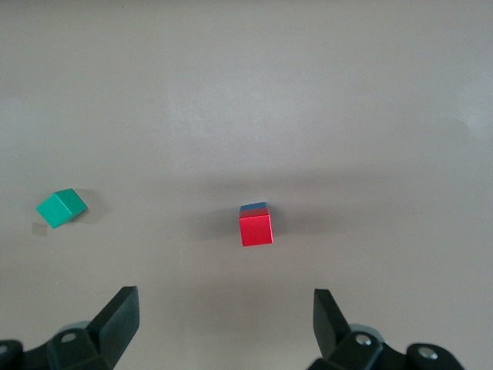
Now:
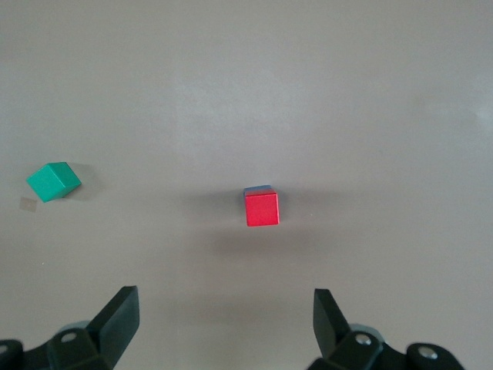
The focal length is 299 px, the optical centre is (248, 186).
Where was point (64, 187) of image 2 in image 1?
[70, 214]
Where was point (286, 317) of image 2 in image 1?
[288, 326]
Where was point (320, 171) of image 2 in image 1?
[313, 186]
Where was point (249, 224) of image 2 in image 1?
[244, 244]
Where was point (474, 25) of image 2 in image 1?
[460, 37]
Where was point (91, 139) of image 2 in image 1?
[94, 166]
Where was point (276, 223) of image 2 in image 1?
[270, 242]
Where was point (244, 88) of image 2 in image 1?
[236, 110]
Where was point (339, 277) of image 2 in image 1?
[337, 287]
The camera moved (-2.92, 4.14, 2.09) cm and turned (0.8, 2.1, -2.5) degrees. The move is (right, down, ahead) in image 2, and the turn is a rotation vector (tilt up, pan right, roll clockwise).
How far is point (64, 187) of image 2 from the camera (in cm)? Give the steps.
Same point in image 1: (70, 214)
Lens distortion: small
Corrected for the turn = (70, 214) rotated by (-0.8, -2.1, 2.5) degrees = (53, 211)
Shift in y = 211 - 187 = 24 px
Pixels from centre = 211 - 186 = 25 px
Depth = (focal length * move down - pixels from centre * move ahead) / shift = (299 * 4.14 - 25 * 2.09) / 24 = (1237.86 - 52.25) / 24 = 1185.61 / 24 = 49.4 cm
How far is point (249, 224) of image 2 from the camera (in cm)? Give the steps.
Same point in image 1: (244, 244)
Lens distortion: small
Corrected for the turn = (244, 244) rotated by (-0.8, -2.1, 2.5) degrees = (230, 248)
Shift in y = 248 - 224 = 24 px
Pixels from centre = 248 - 186 = 62 px
Depth = (focal length * move down - pixels from centre * move ahead) / shift = (299 * 4.14 - 62 * 2.09) / 24 = (1237.86 - 129.58) / 24 = 1108.28 / 24 = 46.2 cm
